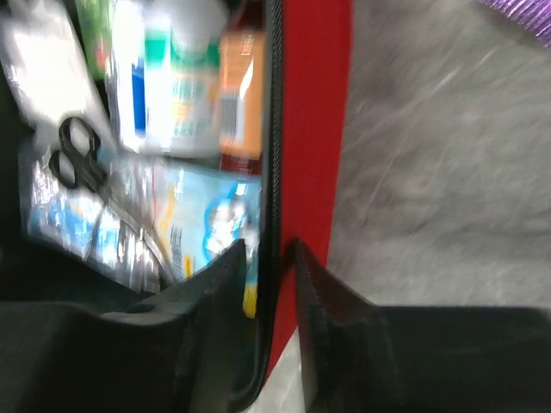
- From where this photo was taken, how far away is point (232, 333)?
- Approximately 106 millimetres
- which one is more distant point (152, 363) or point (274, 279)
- Point (274, 279)
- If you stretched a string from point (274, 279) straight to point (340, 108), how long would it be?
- Approximately 86 millimetres
